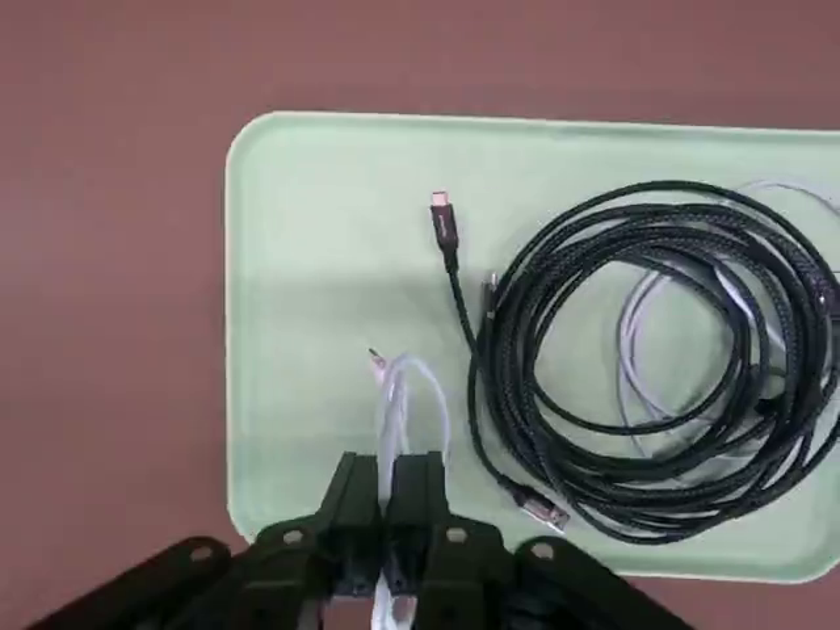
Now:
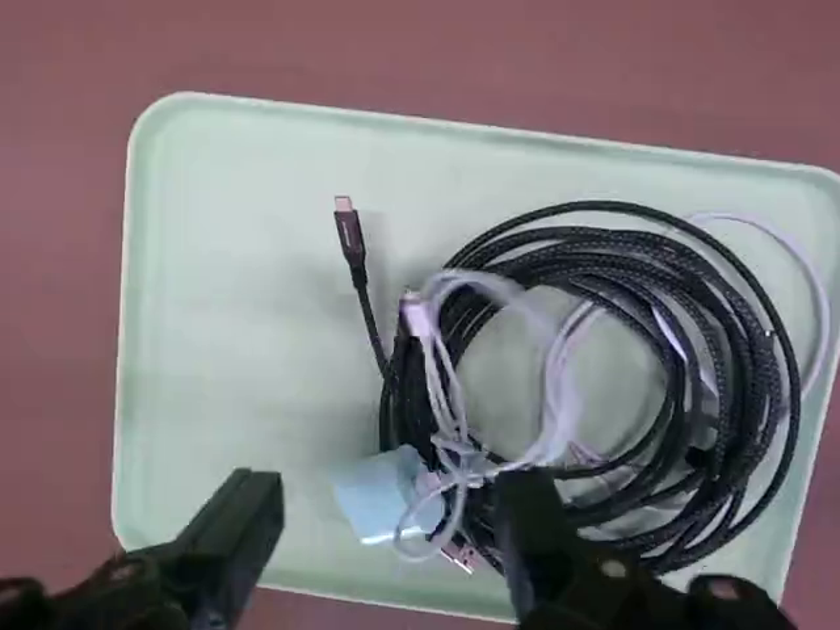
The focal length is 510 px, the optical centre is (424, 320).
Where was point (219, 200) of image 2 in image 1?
[312, 206]
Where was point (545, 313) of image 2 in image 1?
[616, 285]
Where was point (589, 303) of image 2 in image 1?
[657, 273]
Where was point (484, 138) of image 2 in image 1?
[551, 131]
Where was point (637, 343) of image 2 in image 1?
[702, 306]
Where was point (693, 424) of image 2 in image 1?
[761, 376]
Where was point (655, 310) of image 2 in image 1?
[719, 273]
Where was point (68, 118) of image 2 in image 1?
[169, 144]
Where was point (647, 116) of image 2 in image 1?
[698, 99]
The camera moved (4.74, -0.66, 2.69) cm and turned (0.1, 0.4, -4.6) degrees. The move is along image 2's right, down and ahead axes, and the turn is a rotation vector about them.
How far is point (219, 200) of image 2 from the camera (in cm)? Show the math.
Match in image 1: (312, 206)
Lens distortion: small
Corrected for the turn = (312, 206) rotated by (-0.1, -0.4, 4.6) degrees = (318, 198)
Disparity in x = 318 − 219 = 99 px
Pixels from centre = 318 − 424 = -106 px
Depth = (focal length × move right − pixels from centre × move ahead) ÷ disparity = (510 × 4.74 − (-106) × 2.69) ÷ 99 = (2417.4 − (-285.14)) ÷ 99 = 2702.54 ÷ 99 = 27.3 cm
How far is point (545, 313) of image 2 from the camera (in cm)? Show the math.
Match in image 1: (616, 285)
Lens distortion: small
Corrected for the turn = (616, 285) rotated by (-0.1, -0.4, 4.6) degrees = (614, 301)
Disparity in x = 614 − 545 = 69 px
Pixels from centre = 614 − 424 = 190 px
Depth = (focal length × move right − pixels from centre × move ahead) ÷ disparity = (510 × 4.74 − 190 × 2.69) ÷ 69 = (2417.4 − 511.1) ÷ 69 = 1906.3 ÷ 69 = 27.6 cm
